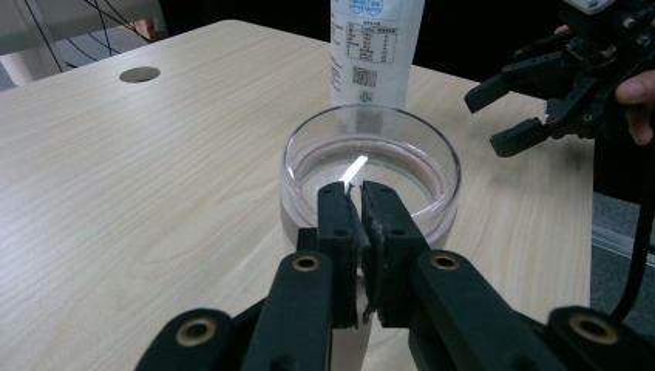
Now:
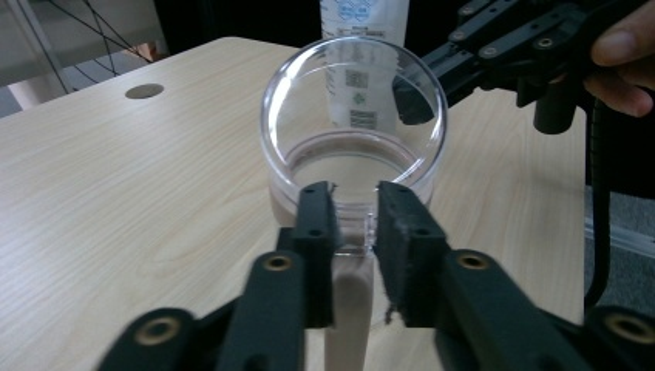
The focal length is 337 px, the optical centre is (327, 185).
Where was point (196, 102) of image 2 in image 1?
[194, 89]
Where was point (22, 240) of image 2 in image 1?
[5, 232]
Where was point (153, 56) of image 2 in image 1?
[151, 34]
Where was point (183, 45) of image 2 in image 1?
[182, 25]
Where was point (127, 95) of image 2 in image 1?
[121, 77]
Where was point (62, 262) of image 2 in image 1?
[47, 258]
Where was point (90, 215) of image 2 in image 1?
[78, 208]
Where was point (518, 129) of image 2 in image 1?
hidden
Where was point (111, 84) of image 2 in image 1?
[106, 64]
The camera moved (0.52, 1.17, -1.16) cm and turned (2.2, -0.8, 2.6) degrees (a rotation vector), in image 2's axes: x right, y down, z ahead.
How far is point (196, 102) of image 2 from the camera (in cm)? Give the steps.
In image 1: (194, 89)
Lens distortion: small
Corrected for the turn = (194, 89) rotated by (-2.2, 0.8, -2.6) degrees = (197, 109)
Shift in y = 109 - 102 = 7 px, too small to triangulate
Estimated depth: about 42.1 cm
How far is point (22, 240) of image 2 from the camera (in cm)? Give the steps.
In image 1: (5, 232)
Lens distortion: small
Corrected for the turn = (5, 232) rotated by (-2.2, 0.8, -2.6) degrees = (14, 259)
Shift in y = 259 - 240 = 19 px
Pixels from centre = 259 - 185 = 74 px
Depth = (focal length * move down - pixels from centre * move ahead) / shift = (337 * 1.17 - 74 * (-1.16)) / 19 = (394.29 - (-85.84)) / 19 = 480.13 / 19 = 25.3 cm
